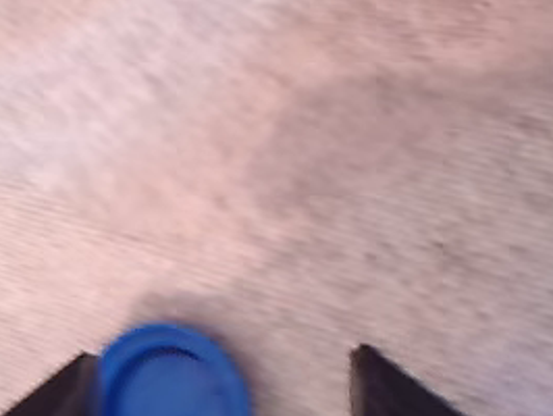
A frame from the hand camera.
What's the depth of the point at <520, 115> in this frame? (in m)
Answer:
0.176 m.
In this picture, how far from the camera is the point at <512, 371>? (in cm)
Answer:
16.4 cm.
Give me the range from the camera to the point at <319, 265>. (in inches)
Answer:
7.1 in.
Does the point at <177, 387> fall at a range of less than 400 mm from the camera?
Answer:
Yes.
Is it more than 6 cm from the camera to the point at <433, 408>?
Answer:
Yes.
